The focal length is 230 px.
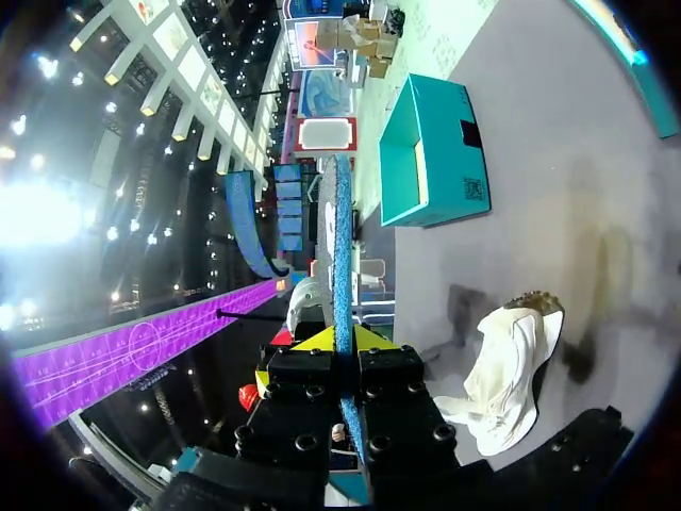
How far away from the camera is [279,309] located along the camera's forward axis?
7.705 m

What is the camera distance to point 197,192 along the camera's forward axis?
5.813m

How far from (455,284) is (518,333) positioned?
321mm

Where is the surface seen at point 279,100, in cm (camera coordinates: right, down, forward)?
(-261.0, -570.5, 734.3)

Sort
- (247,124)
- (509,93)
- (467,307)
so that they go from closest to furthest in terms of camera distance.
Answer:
(509,93), (467,307), (247,124)

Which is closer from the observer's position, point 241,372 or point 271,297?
point 241,372

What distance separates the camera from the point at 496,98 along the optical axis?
0.281 meters

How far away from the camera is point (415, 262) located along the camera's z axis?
0.797 metres

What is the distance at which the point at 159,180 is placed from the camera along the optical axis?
13.912ft

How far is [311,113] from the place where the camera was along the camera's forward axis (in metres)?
6.711

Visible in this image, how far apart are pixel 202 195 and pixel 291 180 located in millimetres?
3136

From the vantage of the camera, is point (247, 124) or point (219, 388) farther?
point (247, 124)

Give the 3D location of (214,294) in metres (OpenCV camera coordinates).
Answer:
(-4.622, 1.740, 6.891)

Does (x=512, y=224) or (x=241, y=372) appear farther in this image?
(x=241, y=372)

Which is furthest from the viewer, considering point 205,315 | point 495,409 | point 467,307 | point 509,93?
point 205,315

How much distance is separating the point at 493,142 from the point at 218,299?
830.0cm

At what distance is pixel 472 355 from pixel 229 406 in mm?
8412

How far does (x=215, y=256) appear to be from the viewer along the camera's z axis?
6.942 metres

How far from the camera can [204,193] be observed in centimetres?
615.1

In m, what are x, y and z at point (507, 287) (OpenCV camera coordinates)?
(0.281, 0.075, 0.314)

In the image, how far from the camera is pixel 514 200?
29.3cm

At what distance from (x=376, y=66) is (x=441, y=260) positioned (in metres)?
4.462
